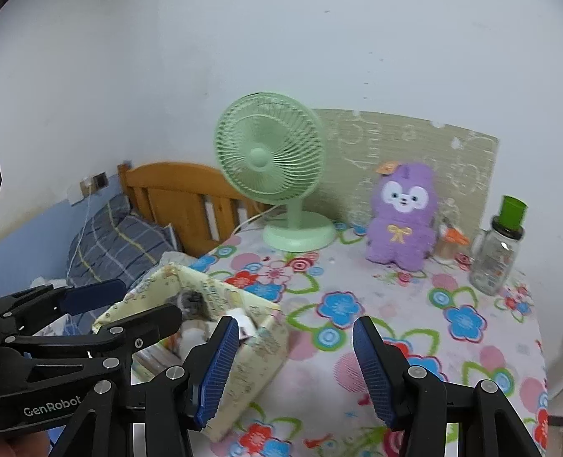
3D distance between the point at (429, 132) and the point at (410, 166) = 8.8 cm
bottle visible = Yes
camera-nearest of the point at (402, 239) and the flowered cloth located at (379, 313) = The flowered cloth located at (379, 313)
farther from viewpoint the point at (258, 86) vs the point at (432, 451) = The point at (258, 86)
